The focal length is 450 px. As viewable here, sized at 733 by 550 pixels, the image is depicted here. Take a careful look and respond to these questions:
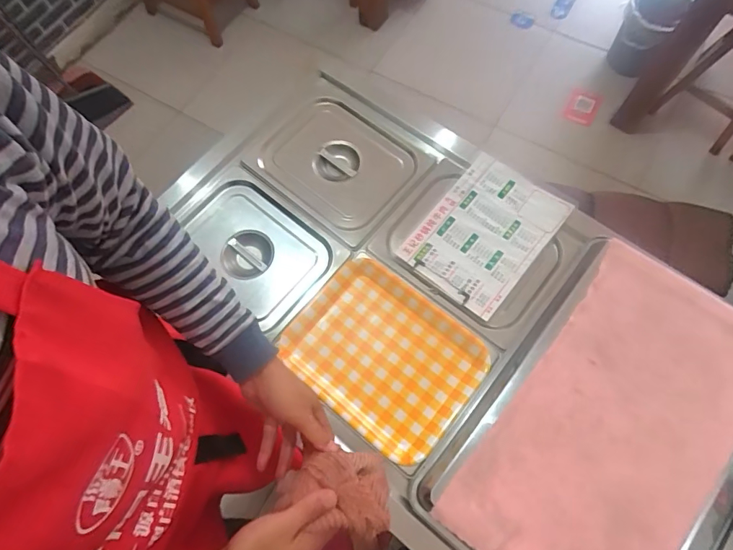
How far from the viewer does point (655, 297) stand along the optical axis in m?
0.772

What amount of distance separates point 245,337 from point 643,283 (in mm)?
669

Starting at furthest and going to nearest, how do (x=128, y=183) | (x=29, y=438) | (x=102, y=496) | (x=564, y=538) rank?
(x=564, y=538)
(x=128, y=183)
(x=102, y=496)
(x=29, y=438)

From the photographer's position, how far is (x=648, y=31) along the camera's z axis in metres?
1.882

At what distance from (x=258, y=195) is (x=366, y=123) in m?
0.283

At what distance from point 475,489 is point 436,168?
61.4 cm

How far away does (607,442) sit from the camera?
2.229ft

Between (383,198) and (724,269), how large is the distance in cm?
91.9

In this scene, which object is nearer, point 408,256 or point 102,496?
point 102,496

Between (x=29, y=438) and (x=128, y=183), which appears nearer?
(x=29, y=438)

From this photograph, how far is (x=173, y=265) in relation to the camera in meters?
0.501

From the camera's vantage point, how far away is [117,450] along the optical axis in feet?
1.116

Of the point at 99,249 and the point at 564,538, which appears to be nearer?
the point at 99,249

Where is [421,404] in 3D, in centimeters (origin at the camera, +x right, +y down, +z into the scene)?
(9.6, 22.4, 78.6)

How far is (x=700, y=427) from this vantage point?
678 millimetres

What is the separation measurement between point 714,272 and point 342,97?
3.373ft

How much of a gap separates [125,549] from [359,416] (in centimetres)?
42.5

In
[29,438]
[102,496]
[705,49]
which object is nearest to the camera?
[29,438]

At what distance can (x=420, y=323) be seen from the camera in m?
0.832

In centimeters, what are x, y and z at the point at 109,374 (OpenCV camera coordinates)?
(-17.9, 6.9, 31.5)

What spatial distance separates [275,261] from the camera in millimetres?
889

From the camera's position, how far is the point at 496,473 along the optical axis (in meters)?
0.673

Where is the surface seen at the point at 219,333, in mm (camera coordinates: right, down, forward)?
(-170, 68, 525)
